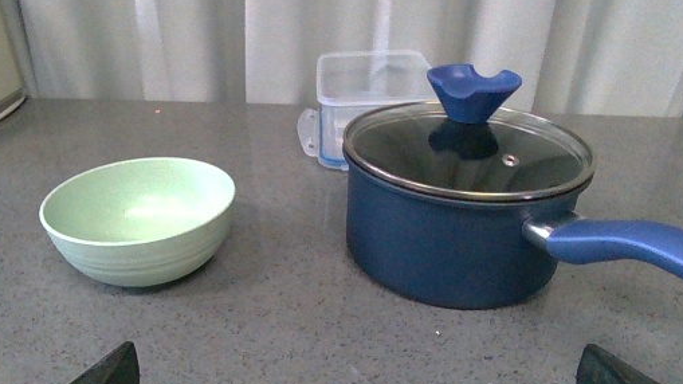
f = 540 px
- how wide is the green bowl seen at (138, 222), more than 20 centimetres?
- no
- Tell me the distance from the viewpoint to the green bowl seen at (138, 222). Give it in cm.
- ~43.5 centimetres
